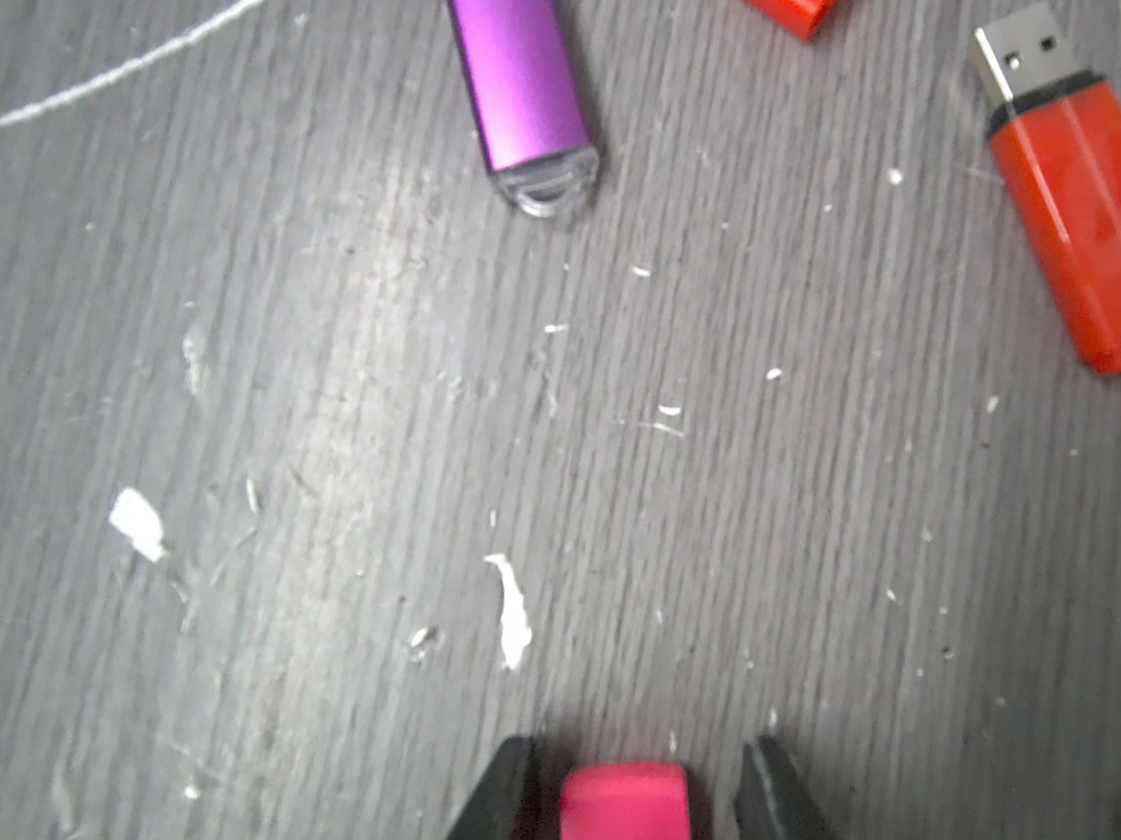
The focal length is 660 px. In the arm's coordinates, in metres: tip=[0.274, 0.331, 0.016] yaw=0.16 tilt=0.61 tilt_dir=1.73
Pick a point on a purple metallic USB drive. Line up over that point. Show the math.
Purple metallic USB drive: at (524, 98)
Where the gripper would land: (655, 768)
Error right in the image ≈ -0.021 m
Error up in the image ≈ 0.092 m
Image right, in the arm's axes = (cos(yaw), sin(yaw)) = (cos(0.16), sin(0.16)) = (0.987, 0.159)
Image up, in the arm's axes = (-sin(yaw), cos(yaw)) = (-0.159, 0.987)
Move = error right × image right + error up × image up = -0.021 × (0.987, 0.159) + 0.092 × (-0.159, 0.987) = (-0.035, 0.087) m
Target = tip + move = (0.274, 0.331) + (-0.035, 0.087) = (0.239, 0.418) m
Distance to move = √((-0.035)² + 0.087²) = 0.094 m
Lined up before the move (within 0.02 m)? 0.094 ≥ 0.02, so no
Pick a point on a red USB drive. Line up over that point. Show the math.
Red USB drive: at (1081, 183)
Where the gripper would land: (655, 768)
Error right in the image ≈ 0.061 m
Error up in the image ≈ 0.079 m
Image right, in the arm's axes = (cos(yaw), sin(yaw)) = (cos(0.16), sin(0.16)) = (0.987, 0.159)
Image up, in the arm's axes = (-sin(yaw), cos(yaw)) = (-0.159, 0.987)
Move = error right × image right + error up × image up = 0.061 × (0.987, 0.159) + 0.079 × (-0.159, 0.987) = (0.048, 0.088) m
Target = tip + move = (0.274, 0.331) + (0.048, 0.088) = (0.322, 0.419) m
Distance to move = √(0.048² + 0.088²) = 0.100 m
Lined up before the move (within 0.02 m)? 0.100 ≥ 0.02, so no
